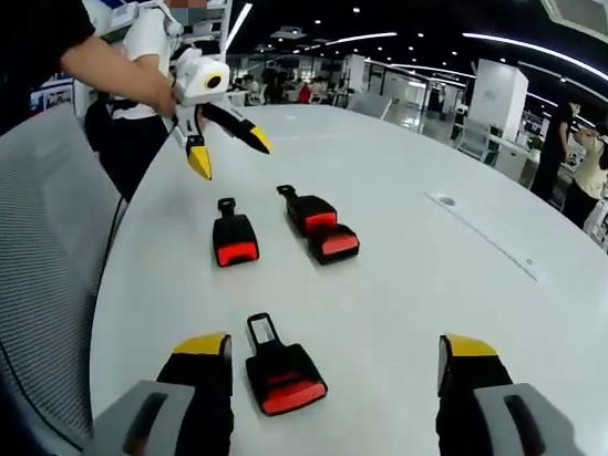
### What's the spatial distance between the spot at column 387, row 365 and the spot at column 162, row 359 in inches? Answer in JSON.
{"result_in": 7.8}

### In terms of distance to the camera, which is greater: the spot at column 387, row 365 or the spot at column 522, row 178? Answer in JSON.
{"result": "spot at column 522, row 178"}

### If you stretched a string from the spot at column 522, row 178 straight to the spot at column 455, row 93, how long would it be in inches? Answer in JSON.
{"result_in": 116.5}

